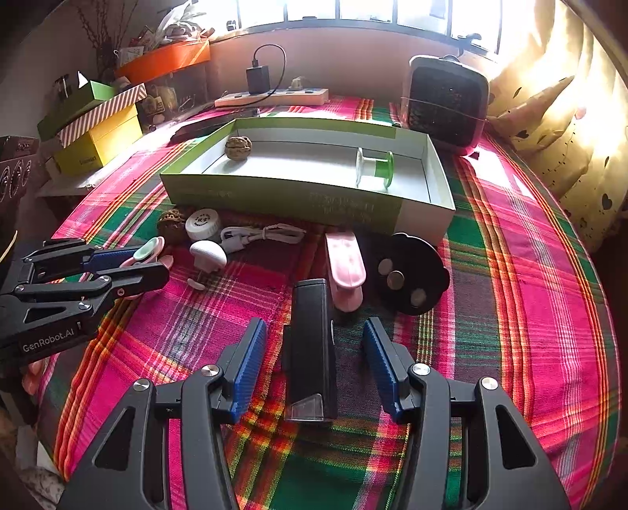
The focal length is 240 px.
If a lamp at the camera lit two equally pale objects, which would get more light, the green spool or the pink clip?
the pink clip
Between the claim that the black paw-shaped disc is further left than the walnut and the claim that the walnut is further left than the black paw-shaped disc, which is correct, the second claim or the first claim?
the second claim
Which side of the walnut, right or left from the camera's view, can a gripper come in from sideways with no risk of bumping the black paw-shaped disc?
left
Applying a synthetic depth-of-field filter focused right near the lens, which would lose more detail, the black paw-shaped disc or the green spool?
the green spool
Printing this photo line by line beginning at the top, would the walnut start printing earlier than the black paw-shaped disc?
yes
